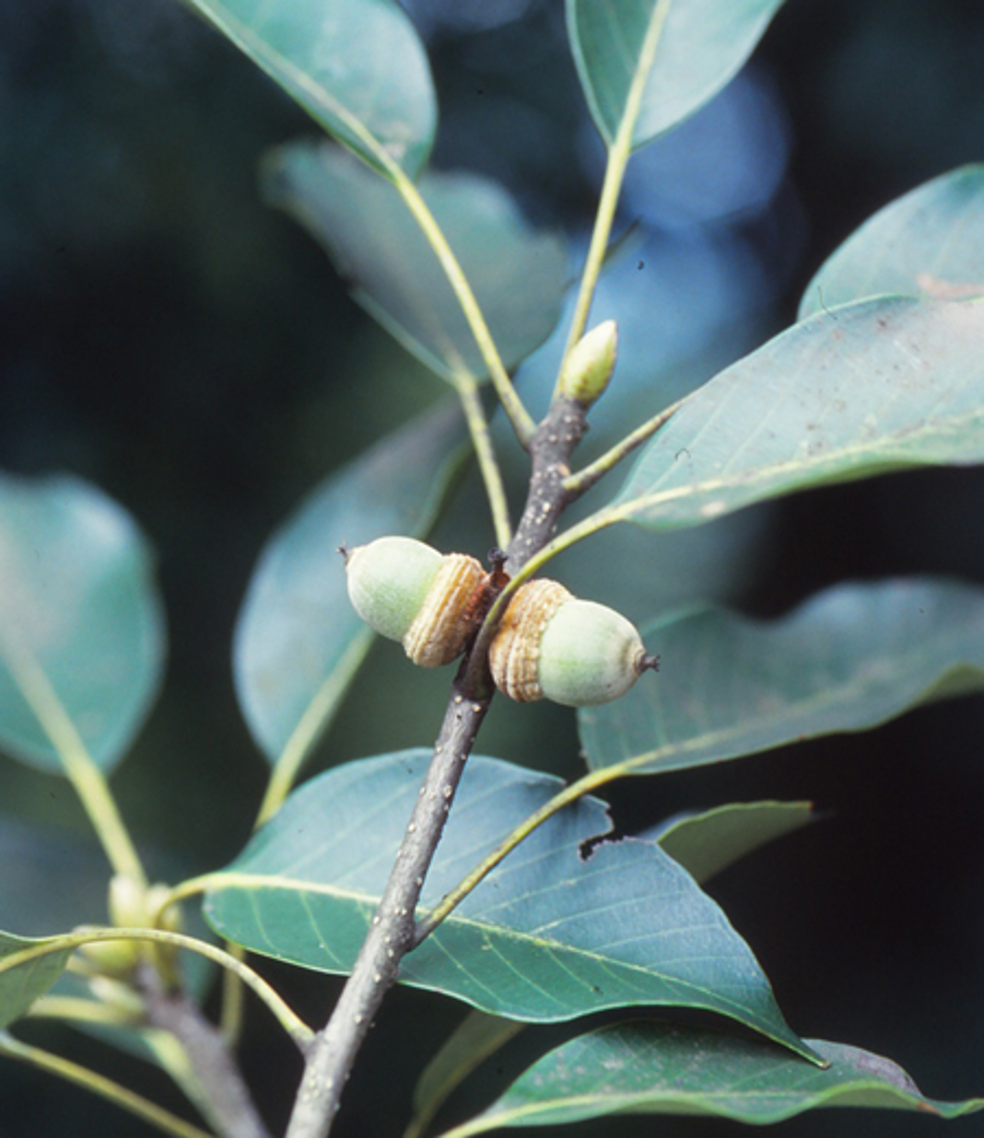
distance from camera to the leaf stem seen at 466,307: 0.214 m.
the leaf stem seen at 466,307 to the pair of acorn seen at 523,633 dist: 0.058 m.
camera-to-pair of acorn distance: 0.176 m.
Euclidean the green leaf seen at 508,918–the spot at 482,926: 0.003 m.
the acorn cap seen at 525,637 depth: 0.176 m.
